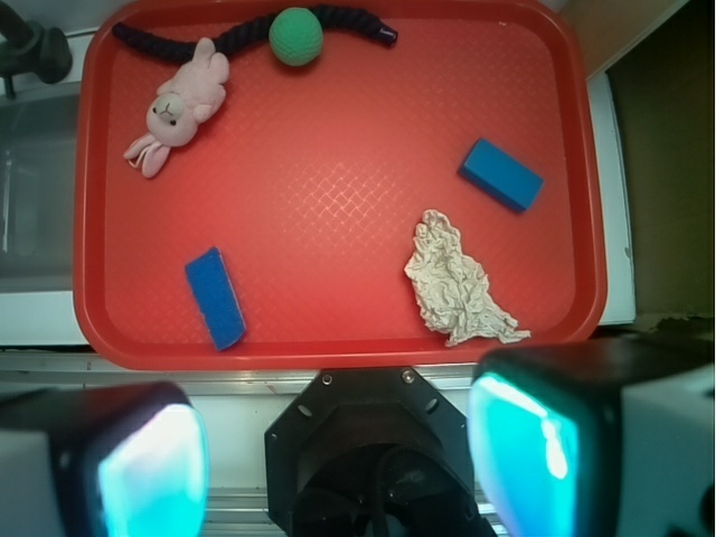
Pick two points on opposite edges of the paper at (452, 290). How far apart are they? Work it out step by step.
Real span ≈ 6.1 cm
Opposite edges: (420, 314), (483, 269)
Span in pixels = √((483 - 420)² + (314 - 269)²) = 77 px
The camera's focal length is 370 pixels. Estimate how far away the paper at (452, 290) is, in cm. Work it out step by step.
Distance = focal length · real span / span in pixels = 370 · 6.1 / 77 = 29.3 cm
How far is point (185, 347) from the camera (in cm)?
28.6
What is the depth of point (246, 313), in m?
0.292
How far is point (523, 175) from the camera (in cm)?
29.1
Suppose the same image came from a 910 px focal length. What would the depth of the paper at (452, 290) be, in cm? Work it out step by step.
Distance = focal length · real span / span in pixels = 910 · 6.1 / 77 = 72.1 cm
